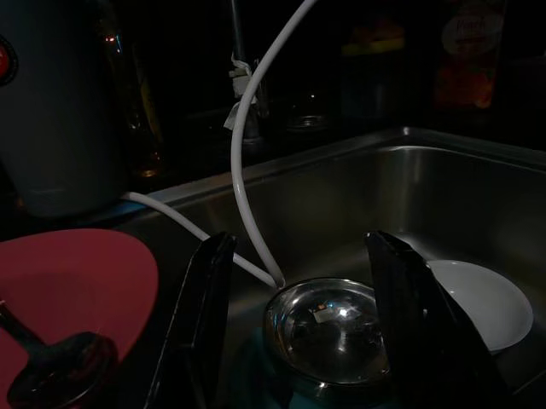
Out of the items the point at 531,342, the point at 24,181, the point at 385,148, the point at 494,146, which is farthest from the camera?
the point at 385,148

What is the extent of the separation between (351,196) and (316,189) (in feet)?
0.203

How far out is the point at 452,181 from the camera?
49.3cm

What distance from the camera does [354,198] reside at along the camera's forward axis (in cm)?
51.9

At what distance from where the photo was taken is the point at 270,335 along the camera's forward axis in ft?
1.217

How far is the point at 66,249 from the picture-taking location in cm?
26.1

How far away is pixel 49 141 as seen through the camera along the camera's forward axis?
32.0cm

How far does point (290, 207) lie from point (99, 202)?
9.20 inches

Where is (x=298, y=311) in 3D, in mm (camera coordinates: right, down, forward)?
(27, 129, 405)

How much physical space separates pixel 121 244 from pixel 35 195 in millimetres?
167

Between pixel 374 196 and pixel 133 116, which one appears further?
pixel 374 196

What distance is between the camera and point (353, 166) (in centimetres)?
50.8

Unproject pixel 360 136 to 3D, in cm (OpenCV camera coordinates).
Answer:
(13.1, -9.8, 53.5)

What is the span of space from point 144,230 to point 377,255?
13.93 inches

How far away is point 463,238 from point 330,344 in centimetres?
25.3

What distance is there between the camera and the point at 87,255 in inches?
9.83

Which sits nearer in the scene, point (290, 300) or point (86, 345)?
point (86, 345)

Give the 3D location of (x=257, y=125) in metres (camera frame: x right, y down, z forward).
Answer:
(-0.025, -0.107, 0.498)

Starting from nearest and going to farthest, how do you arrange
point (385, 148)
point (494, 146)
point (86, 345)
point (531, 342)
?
point (86, 345) → point (531, 342) → point (494, 146) → point (385, 148)

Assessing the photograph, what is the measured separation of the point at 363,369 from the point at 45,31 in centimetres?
43.6

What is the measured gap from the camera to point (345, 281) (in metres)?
0.430

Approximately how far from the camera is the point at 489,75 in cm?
51.4

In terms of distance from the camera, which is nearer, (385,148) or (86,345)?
(86,345)
